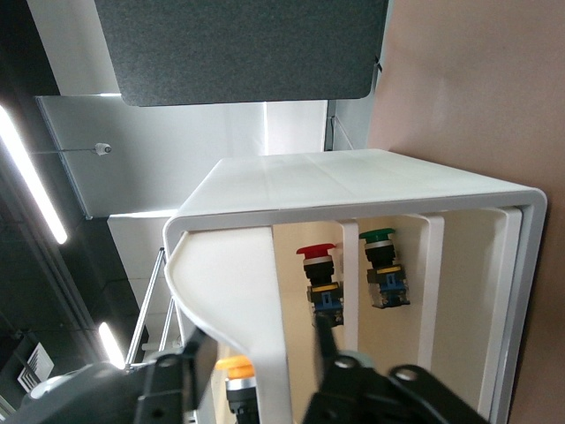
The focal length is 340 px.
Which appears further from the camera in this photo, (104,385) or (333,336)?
(333,336)

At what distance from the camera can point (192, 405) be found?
0.120 m

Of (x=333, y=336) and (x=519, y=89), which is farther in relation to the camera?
(x=519, y=89)

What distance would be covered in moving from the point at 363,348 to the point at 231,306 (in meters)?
0.261

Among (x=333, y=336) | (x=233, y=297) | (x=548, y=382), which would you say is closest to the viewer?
(x=333, y=336)

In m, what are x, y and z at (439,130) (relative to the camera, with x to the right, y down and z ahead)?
(0.192, -0.107, 0.424)

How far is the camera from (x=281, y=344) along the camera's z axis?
0.447ft

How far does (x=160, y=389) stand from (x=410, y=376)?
0.246 feet

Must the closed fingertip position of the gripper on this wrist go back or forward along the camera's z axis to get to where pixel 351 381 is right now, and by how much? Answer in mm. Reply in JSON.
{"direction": "back", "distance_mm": 58}

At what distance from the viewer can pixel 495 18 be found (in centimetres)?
31.6

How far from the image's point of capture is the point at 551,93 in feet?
0.854

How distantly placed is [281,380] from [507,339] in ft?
0.865

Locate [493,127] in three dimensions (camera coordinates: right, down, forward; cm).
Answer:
(20.0, -8.5, 32.6)

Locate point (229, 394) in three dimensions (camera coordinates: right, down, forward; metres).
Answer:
(-0.032, 0.100, 0.191)

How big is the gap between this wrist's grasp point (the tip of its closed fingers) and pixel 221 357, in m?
0.052

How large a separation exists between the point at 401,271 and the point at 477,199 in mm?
108

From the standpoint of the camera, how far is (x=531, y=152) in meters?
0.282

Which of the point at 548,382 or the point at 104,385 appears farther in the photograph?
the point at 548,382

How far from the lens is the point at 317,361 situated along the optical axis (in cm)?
14.2

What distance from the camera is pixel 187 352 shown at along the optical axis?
125mm

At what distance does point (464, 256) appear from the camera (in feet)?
1.050

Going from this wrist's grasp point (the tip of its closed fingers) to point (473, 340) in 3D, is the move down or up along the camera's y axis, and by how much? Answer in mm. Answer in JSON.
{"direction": "down", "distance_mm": 60}

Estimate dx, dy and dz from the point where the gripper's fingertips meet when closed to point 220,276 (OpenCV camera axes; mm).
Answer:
(-25, -29, 24)

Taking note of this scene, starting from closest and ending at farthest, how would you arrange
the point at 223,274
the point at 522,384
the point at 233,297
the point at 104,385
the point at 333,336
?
the point at 104,385 < the point at 333,336 < the point at 233,297 < the point at 223,274 < the point at 522,384

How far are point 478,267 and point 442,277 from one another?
0.032 meters

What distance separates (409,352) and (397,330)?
0.026 metres

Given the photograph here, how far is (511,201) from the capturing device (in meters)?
0.260
